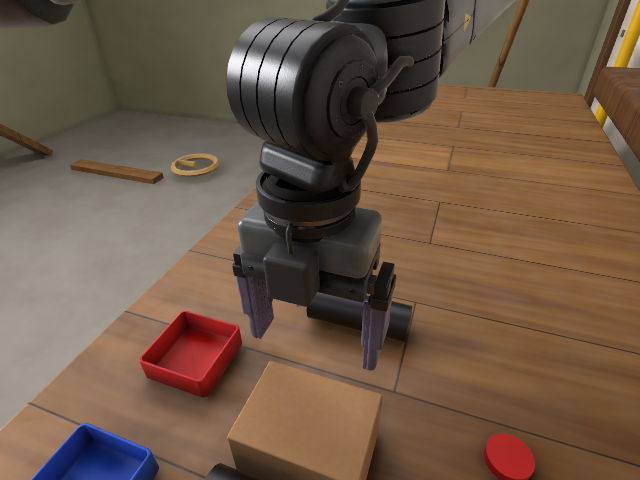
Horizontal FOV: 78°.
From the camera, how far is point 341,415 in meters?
0.329

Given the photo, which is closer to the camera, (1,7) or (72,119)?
(1,7)

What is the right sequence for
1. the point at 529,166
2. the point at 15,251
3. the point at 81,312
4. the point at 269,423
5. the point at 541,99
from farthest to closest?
the point at 15,251
the point at 81,312
the point at 541,99
the point at 529,166
the point at 269,423

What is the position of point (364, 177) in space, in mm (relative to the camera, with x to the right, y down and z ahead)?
(93, -130, 821)

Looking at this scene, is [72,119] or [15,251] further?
[72,119]

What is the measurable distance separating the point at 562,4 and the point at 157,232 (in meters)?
2.611

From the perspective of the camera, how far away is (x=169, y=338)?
0.456 metres

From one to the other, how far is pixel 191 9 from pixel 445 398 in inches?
136.27

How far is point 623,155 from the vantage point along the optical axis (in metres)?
1.297

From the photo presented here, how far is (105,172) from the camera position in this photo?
103.15 inches

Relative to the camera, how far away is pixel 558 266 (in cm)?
57.4

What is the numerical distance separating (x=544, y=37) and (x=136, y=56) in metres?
3.168

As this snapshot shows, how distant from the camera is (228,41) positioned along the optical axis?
308.0 centimetres

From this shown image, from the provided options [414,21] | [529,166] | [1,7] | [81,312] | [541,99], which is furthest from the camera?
[81,312]

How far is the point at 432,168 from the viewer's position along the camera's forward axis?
850 millimetres

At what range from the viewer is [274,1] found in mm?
2800

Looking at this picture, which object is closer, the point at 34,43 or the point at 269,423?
the point at 269,423

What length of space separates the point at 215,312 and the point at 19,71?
11.455ft

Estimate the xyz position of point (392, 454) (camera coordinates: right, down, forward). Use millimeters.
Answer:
(66, 196, 361)

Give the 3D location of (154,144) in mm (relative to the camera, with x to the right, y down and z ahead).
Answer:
(-1295, -747, 3085)

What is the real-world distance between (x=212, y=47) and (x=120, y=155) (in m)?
1.128

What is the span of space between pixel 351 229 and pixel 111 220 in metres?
2.249

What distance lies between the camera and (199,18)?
3.060m
